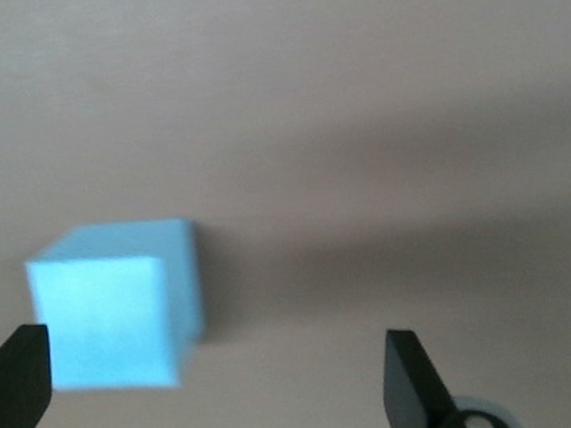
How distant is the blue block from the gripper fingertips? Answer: Roughly 9.4 centimetres.
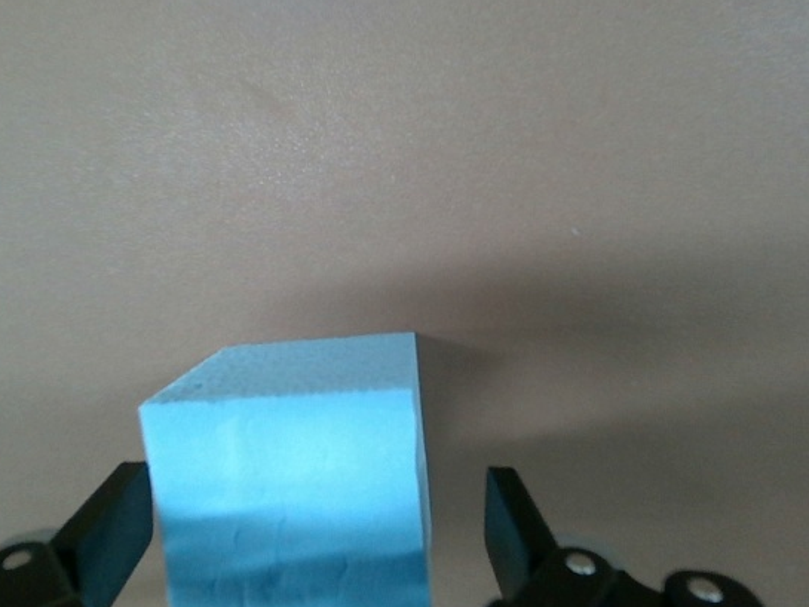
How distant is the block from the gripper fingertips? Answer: Roughly 5.4 centimetres.
